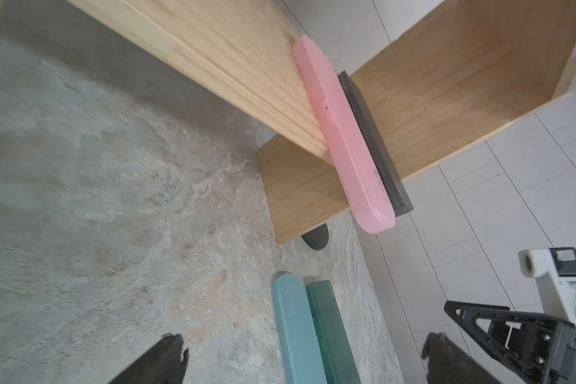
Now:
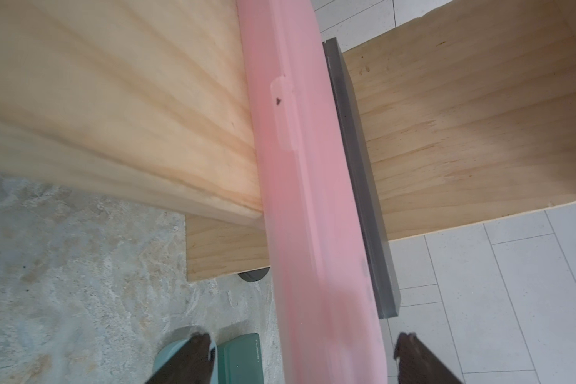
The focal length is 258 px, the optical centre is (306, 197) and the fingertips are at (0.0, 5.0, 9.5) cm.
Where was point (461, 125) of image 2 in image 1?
[433, 98]
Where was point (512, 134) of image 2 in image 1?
[463, 95]
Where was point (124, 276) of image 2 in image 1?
[246, 236]
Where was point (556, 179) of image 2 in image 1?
[493, 114]
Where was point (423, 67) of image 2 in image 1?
[403, 69]
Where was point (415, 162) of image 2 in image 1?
[409, 128]
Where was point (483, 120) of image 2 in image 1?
[445, 91]
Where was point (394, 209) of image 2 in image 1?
[401, 159]
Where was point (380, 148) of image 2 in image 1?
[386, 125]
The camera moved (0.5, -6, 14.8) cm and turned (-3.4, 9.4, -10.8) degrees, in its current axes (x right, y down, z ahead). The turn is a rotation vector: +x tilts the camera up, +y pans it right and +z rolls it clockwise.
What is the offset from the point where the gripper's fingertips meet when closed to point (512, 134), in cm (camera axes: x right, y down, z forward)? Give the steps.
Same point in image 1: (463, 95)
Lens distortion: small
Corrected for the turn = (463, 95) rotated by (3.4, -9.4, 10.8) degrees = (429, 112)
Shift in x = 429 − 512 = -83 px
Pixels from centre = 429 − 306 = 123 px
Depth = (focal length × move right − pixels from centre × move ahead) / shift = (258 × 0.5 − 123 × 14.8) / (-83) = (129 − 1820.4) / (-83) = -1691.4 / (-83) = 20.4 cm
Right of the camera ≈ 16.3 cm
Down from the camera ≈ -4.7 cm
Offset = (right, down, depth) − fingertips = (16.3, -4.7, 20.4) − (0.0, 5.0, 9.5) = (16.3, -9.7, 10.9) cm
Between the fingers? no
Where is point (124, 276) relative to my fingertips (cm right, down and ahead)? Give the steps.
Same point in image 1: (246, 236)
Lens distortion: small
Corrected for the turn = (246, 236) rotated by (3.4, -9.4, 10.8) degrees = (195, 206)
Shift in x = 195 − 124 = 71 px
Pixels from centre = 195 − 306 = -111 px
Depth = (focal length × move right − pixels from centre × move ahead) / shift = (258 × 0.5 − (-111) × 14.8) / 71 = (129 − (-1642.8)) / 71 = 1771.8 / 71 = 25.0 cm
Right of the camera ≈ -17.6 cm
Down from the camera ≈ 7.1 cm
Offset = (right, down, depth) − fingertips = (-17.6, 7.1, 25.0) − (0.0, 5.0, 9.5) = (-17.6, 2.1, 15.5) cm
Between the fingers? no
